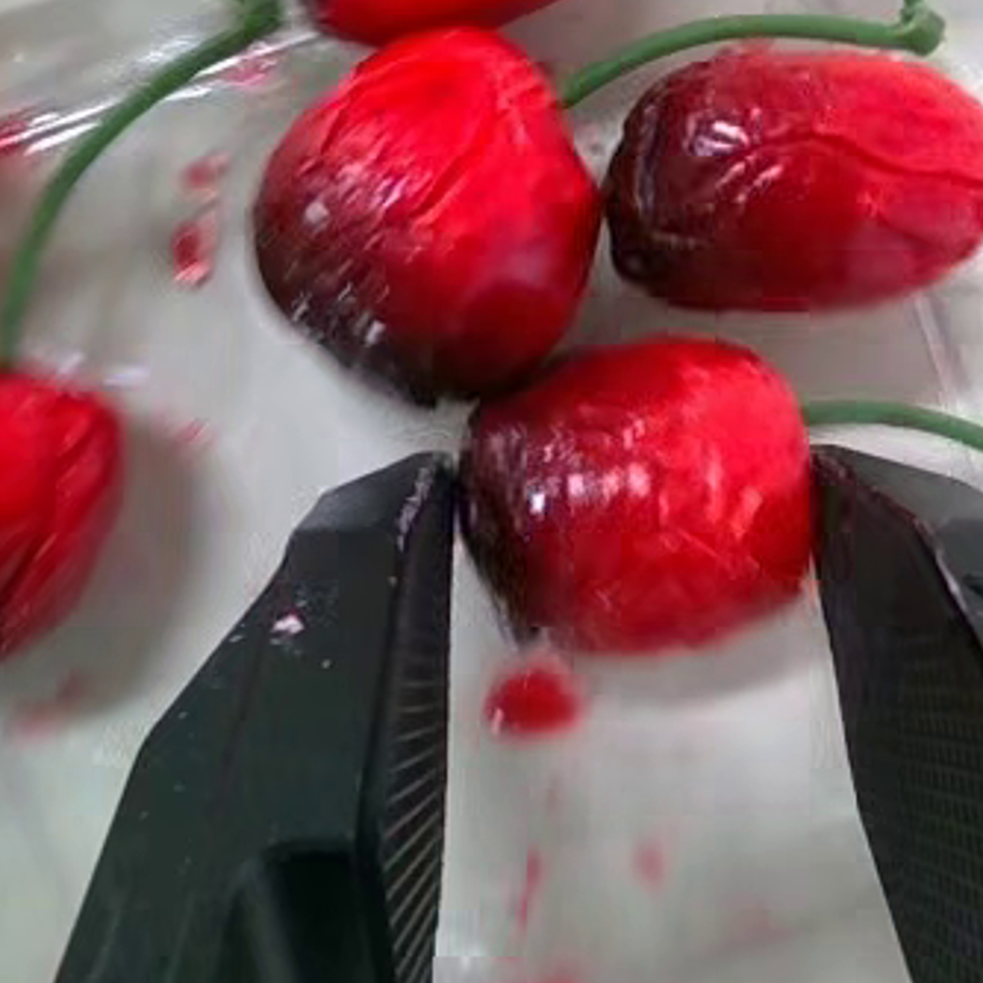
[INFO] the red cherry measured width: 3 cm.
